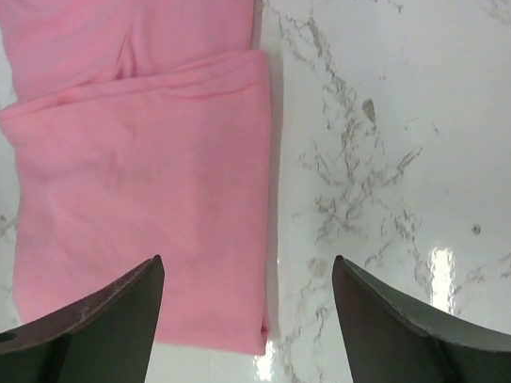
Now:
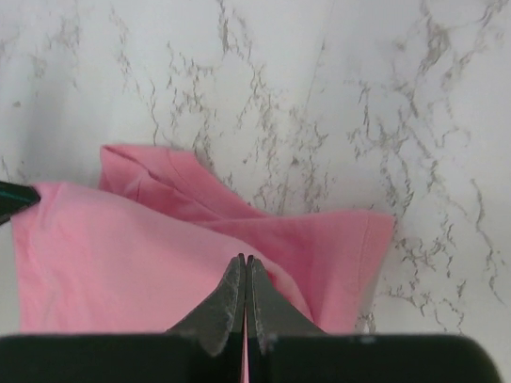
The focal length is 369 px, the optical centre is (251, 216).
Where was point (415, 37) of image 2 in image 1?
out of view
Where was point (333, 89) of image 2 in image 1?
out of view
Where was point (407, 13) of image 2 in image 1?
out of view
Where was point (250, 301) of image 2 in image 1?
on the gripper
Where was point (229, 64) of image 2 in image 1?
out of view
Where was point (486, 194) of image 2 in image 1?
out of view
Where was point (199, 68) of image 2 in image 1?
out of view
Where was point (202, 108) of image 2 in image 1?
out of view
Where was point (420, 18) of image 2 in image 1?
out of view
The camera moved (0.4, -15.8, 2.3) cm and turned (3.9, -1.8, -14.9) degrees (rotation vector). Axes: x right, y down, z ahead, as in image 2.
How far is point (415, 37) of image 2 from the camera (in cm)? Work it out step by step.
Same point in image 1: out of view, so can't triangulate
Depth ≈ 23.1 cm
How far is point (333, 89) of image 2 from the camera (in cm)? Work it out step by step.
Same point in image 1: out of view, so can't triangulate
Depth ≈ 24.7 cm
